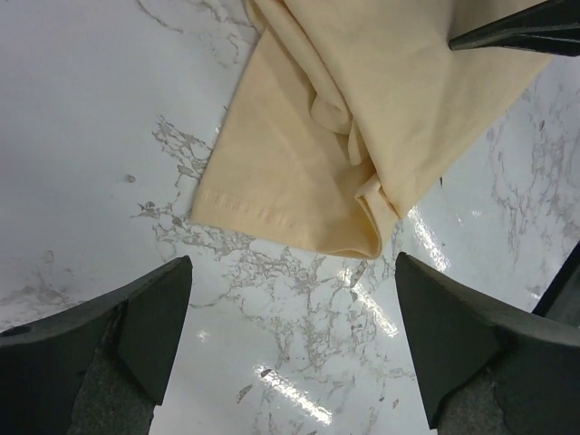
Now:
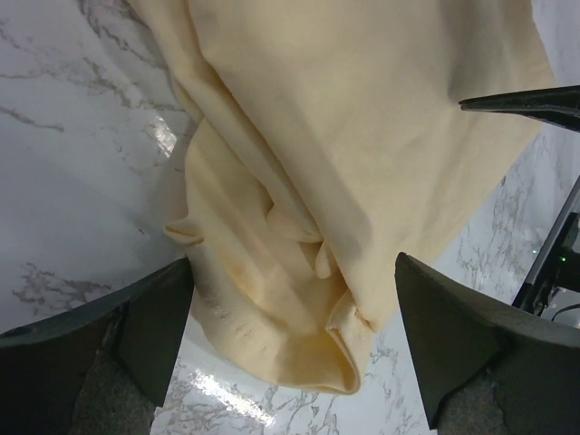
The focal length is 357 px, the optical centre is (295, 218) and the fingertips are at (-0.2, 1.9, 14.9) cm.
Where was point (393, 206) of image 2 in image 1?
[405, 99]
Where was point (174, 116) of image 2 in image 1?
[246, 30]
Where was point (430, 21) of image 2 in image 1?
out of view
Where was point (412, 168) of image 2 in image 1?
[421, 72]
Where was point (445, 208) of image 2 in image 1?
[456, 114]
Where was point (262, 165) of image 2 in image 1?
[306, 55]
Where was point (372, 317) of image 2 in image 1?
[395, 197]
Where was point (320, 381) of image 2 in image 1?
[352, 245]
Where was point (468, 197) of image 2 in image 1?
[478, 107]
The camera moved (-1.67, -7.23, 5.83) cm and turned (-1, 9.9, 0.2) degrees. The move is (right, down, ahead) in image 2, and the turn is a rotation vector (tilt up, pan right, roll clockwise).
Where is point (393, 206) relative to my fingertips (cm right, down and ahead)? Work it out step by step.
Same point in image 1: (405, 99)
Lens distortion: small
With the camera's turn undone = (405, 99) rotated by (1, -9.9, -0.2) degrees = (340, 96)
Shift in y = 96 - 206 = -110 px
Pixels from centre = 96 - 218 = -122 px
Depth = (focal length · move down - pixels from centre · move ahead) / shift = (357 · (-7.23) - (-122) · 5.83) / (-110) = (-2581.11 - (-711.26)) / (-110) = -1869.85 / (-110) = 17.0 cm
Right of the camera = (x - centre x) · depth / focal length = (393 - 295) · 17.0 / 357 = 4.7 cm
Down from the camera = (y - centre y) · depth / focal length = (206 - 218) · 17.0 / 357 = -0.6 cm
Offset = (right, down, depth) - fingertips = (4.7, -0.6, 17.0) - (-0.2, 1.9, 14.9) = (4.9, -2.5, 2.1) cm
Between the fingers? no
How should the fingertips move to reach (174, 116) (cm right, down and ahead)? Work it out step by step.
Same point in image 1: (246, 30)
Lens distortion: small
With the camera's turn undone = (246, 30) rotated by (1, -9.9, -0.2) degrees = (179, 14)
Shift in y = 14 - 116 = -102 px
Pixels from centre = 14 - 218 = -204 px
Depth = (focal length · move down - pixels from centre · move ahead) / shift = (357 · (-7.23) - (-204) · 5.83) / (-102) = (-2581.11 - (-1189.32)) / (-102) = -1391.79 / (-102) = 13.6 cm
Right of the camera = (x - centre x) · depth / focal length = (174 - 295) · 13.6 / 357 = -4.6 cm
Down from the camera = (y - centre y) · depth / focal length = (116 - 218) · 13.6 / 357 = -3.9 cm
Offset = (right, down, depth) - fingertips = (-4.6, -3.9, 13.6) - (-0.2, 1.9, 14.9) = (-4.4, -5.8, -1.3) cm
Between the fingers? no
